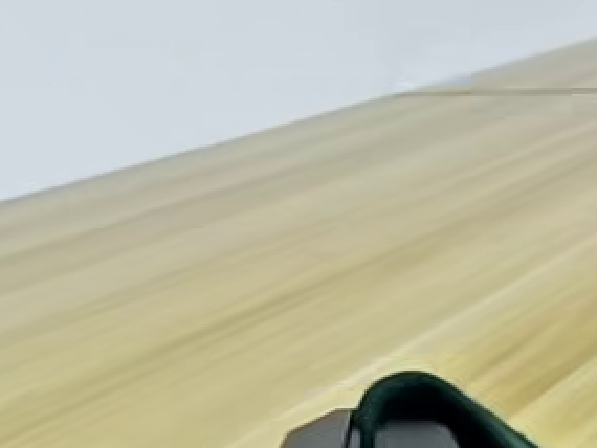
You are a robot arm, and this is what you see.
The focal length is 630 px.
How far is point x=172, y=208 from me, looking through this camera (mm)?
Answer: 625 mm
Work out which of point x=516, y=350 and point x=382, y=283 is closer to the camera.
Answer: point x=516, y=350
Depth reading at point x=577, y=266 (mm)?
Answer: 379 mm
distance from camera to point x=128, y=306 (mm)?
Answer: 423 mm
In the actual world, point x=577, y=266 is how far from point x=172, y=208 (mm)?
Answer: 380 mm
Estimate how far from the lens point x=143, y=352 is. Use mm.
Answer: 359 mm
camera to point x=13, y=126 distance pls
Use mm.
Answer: 757 mm
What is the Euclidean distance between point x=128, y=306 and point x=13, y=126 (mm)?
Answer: 417 mm
